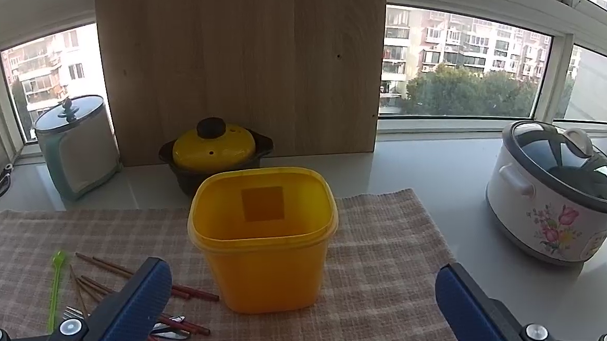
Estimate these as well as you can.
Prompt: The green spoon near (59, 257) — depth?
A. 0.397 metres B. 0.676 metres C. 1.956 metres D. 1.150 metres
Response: A

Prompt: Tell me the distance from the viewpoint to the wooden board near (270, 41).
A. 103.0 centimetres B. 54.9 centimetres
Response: B

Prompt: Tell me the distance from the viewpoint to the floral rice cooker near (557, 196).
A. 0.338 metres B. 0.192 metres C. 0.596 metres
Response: A

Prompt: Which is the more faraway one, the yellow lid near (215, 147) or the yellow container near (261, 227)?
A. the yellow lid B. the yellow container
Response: A

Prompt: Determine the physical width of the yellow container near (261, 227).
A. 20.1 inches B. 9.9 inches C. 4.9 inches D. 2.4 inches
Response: C

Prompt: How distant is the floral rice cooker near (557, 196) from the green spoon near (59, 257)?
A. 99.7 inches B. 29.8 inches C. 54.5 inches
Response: B

